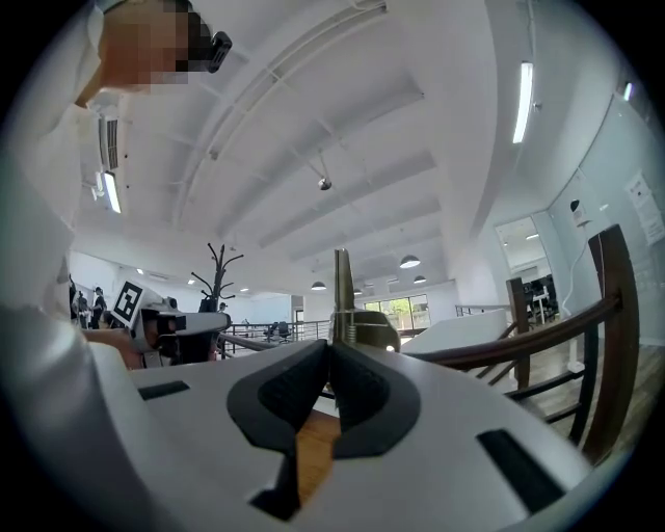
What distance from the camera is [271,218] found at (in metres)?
4.291

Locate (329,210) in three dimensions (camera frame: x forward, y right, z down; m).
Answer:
(3.911, -0.058, -1.395)

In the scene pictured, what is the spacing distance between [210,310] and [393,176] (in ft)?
12.310

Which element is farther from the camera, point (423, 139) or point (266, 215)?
point (266, 215)

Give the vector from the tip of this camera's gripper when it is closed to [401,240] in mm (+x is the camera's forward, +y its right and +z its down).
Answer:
(5101, 2438, -898)

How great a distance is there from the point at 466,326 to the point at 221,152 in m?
4.175

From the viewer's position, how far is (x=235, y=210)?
370.3cm

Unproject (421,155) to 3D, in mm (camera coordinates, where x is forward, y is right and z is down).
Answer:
(2511, 1774, -2179)

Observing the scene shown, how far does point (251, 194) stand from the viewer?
330.1 cm

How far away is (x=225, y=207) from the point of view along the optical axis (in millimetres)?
3521

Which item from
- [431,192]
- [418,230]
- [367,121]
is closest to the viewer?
[367,121]

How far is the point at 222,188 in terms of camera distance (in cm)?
294.2

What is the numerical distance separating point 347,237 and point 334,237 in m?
0.452

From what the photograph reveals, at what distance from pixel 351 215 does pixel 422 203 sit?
6.413 ft

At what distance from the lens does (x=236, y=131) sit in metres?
1.614

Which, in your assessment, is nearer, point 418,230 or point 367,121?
point 367,121

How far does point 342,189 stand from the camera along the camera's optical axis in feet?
11.372

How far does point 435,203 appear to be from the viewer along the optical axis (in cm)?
368.6

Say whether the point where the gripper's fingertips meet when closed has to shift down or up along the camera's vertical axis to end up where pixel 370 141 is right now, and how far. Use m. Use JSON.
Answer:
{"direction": "up", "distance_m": 2.218}

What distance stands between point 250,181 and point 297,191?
1.062 metres

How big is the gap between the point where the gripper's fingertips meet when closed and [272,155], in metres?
3.286

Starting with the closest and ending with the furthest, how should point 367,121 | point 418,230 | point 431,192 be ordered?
point 367,121, point 431,192, point 418,230

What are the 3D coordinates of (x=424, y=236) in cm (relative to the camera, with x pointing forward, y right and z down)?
(495.8, 320.2, -98.2)

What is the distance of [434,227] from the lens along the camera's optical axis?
14.702 ft

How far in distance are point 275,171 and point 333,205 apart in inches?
62.69

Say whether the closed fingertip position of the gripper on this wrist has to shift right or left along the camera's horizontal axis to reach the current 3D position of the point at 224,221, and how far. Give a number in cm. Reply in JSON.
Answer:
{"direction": "left", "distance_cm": 318.8}
